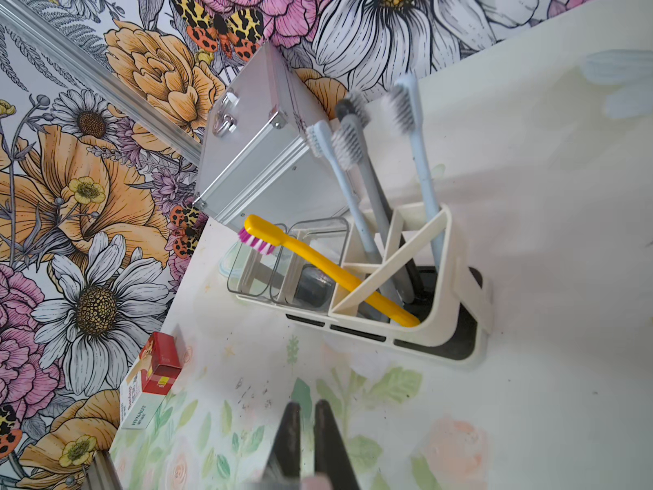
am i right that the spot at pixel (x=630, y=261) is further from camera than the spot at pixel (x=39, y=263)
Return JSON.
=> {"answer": false}
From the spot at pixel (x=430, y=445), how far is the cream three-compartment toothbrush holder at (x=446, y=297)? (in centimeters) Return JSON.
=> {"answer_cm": 13.7}
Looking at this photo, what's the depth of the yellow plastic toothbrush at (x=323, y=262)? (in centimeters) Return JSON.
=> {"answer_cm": 18.2}
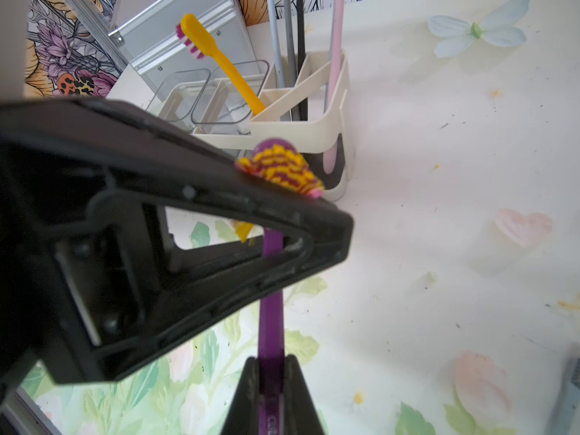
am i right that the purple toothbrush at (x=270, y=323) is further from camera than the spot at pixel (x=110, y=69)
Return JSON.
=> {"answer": false}
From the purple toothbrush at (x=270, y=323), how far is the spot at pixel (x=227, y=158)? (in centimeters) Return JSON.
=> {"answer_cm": 5.8}
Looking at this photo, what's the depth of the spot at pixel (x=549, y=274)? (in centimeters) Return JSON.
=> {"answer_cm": 21.4}
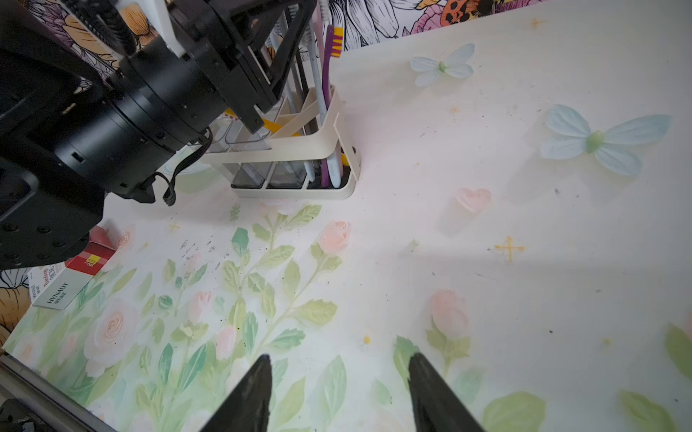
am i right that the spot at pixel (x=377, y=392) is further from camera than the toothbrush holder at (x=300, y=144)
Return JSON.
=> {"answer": false}
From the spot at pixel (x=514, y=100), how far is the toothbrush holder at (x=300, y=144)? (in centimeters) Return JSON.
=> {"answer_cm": 30.1}
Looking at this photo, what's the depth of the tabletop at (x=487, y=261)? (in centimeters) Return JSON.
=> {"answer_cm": 25.6}
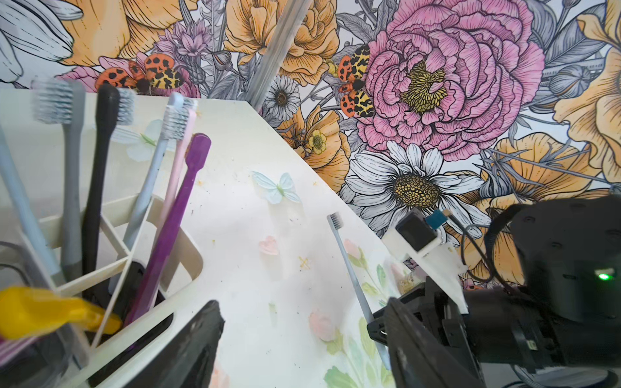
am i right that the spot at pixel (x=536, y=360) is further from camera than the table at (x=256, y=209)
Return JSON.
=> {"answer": false}
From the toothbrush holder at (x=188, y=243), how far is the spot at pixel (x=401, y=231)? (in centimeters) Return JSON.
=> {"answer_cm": 19.7}
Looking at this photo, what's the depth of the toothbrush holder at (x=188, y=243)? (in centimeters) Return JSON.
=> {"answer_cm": 16.7}
